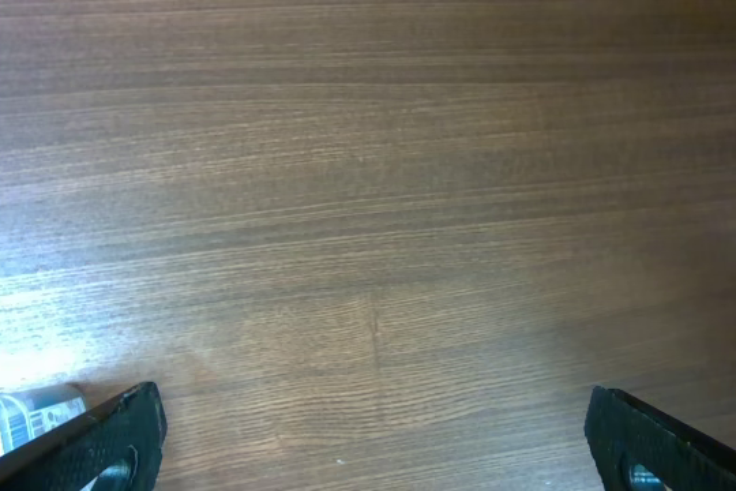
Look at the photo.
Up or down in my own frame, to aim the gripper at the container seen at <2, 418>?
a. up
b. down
b
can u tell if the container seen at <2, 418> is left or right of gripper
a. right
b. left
b
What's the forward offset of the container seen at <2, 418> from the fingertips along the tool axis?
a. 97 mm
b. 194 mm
a
